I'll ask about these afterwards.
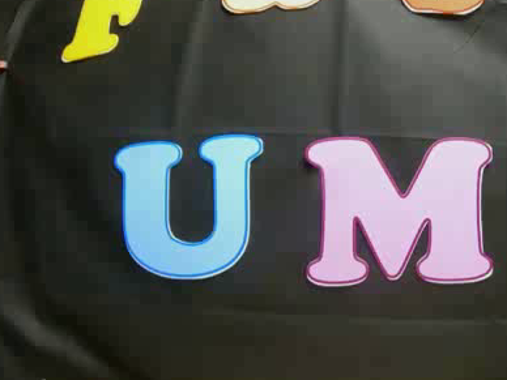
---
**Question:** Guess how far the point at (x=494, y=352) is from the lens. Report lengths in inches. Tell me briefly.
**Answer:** About 27 inches from the camera.

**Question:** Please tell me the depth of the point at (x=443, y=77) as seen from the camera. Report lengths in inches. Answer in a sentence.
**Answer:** I'd estimate 31 inches.

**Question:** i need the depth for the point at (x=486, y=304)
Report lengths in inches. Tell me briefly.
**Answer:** Estimated at 28 inches.

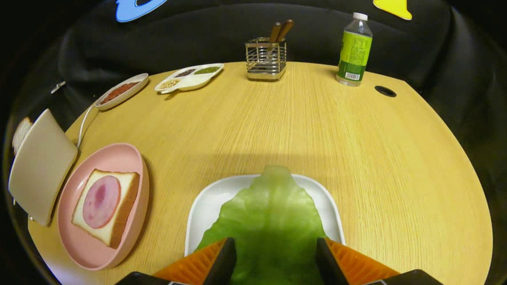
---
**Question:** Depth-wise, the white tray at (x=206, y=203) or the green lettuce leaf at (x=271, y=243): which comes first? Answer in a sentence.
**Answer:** The green lettuce leaf is the nearer one.

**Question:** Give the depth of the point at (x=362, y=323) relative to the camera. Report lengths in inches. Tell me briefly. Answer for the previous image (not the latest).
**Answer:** About 30 inches from the camera.

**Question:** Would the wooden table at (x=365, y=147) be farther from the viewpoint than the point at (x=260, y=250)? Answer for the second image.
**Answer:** Yep

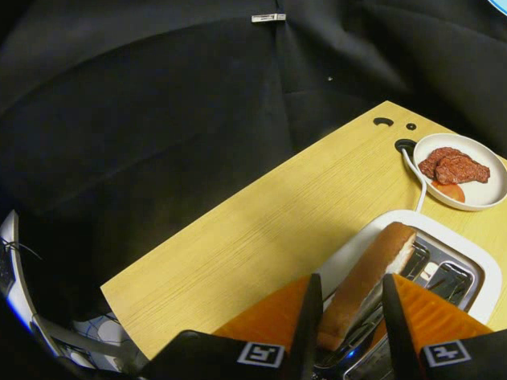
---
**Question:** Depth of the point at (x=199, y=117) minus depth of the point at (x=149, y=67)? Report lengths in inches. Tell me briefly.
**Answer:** By about 6 inches.

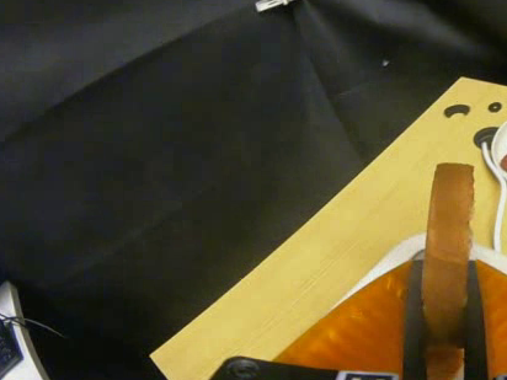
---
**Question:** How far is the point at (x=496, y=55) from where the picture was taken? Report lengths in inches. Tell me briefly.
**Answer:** Depth: 23 inches.

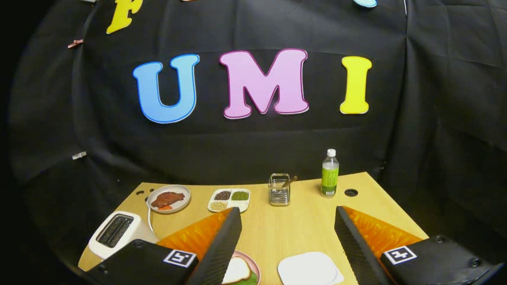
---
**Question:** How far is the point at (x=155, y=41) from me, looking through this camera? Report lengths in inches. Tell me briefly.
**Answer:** 27 inches, roughly.

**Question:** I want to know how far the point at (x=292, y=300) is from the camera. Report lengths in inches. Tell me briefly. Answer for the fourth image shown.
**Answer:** Around 20 inches.

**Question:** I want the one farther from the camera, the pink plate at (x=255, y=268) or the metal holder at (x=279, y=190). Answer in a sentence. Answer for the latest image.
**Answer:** The metal holder sits farther back.

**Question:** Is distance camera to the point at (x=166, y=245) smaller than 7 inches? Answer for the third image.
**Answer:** Nope

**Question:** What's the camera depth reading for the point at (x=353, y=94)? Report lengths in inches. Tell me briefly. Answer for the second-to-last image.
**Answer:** Around 35 inches.

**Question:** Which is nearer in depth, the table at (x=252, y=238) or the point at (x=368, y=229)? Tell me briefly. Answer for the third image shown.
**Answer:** Looks like the point at (x=368, y=229).

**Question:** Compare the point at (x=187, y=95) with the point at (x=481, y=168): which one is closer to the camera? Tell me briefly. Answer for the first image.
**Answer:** The point at (x=481, y=168).

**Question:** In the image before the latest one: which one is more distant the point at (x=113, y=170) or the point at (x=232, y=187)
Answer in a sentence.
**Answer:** My answer is the point at (x=232, y=187).

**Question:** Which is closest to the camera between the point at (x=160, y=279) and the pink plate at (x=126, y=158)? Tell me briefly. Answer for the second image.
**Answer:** The point at (x=160, y=279), it seems.

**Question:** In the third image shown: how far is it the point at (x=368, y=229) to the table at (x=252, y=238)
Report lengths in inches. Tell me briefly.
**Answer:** Around 9 inches.

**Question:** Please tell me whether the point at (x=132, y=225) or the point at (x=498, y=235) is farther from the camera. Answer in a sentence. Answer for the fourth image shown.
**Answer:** I'd go with the point at (x=132, y=225).

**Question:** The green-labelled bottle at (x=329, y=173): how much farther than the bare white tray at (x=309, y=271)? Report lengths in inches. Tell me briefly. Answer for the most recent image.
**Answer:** Just about 10 inches.

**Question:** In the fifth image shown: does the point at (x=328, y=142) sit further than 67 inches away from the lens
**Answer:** Nope

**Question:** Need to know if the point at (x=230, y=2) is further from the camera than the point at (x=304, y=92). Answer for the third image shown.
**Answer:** Nope

